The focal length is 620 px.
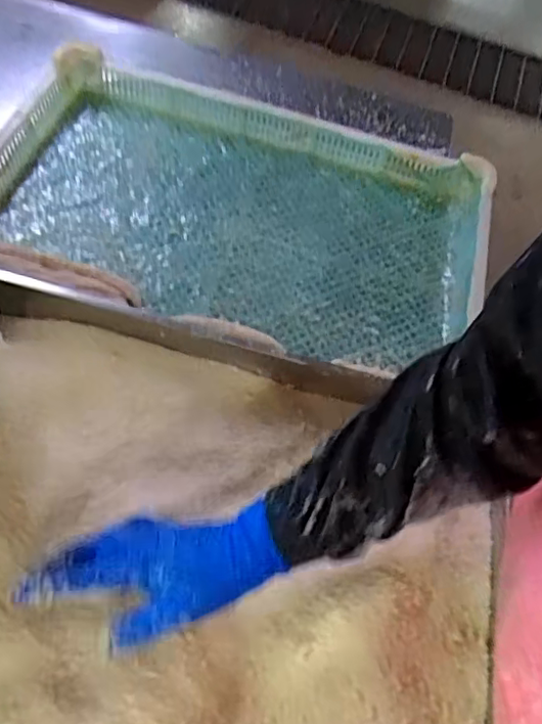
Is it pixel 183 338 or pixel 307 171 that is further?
pixel 307 171

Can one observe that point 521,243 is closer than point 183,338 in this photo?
No

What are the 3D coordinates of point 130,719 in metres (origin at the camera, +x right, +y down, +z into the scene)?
(-0.101, 0.257, 0.455)

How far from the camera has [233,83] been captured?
39.02 inches

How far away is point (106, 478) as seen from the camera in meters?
0.572

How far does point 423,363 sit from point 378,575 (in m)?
0.189

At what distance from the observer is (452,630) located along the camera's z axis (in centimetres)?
49.5

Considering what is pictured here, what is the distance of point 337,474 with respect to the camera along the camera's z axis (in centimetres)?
42.7

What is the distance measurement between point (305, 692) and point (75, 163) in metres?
0.651

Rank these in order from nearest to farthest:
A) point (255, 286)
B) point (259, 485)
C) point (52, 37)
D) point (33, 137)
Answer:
point (259, 485)
point (255, 286)
point (33, 137)
point (52, 37)

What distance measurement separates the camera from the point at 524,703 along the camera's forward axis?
0.332 metres

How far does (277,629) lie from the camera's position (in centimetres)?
50.7

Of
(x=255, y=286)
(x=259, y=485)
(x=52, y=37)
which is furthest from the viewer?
(x=52, y=37)

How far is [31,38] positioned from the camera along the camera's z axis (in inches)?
39.60

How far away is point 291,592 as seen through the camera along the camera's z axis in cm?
51.0

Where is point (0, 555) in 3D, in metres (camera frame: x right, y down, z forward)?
(-0.214, 0.153, 0.502)

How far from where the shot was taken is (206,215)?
30.18 inches

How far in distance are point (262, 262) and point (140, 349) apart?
0.208 m

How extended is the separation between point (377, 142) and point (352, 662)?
2.138 feet

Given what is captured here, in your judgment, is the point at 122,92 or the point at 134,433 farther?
the point at 122,92

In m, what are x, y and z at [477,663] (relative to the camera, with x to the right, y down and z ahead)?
(0.162, 0.237, 0.486)

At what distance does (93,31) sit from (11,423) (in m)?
0.782

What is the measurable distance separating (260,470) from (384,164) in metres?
0.487
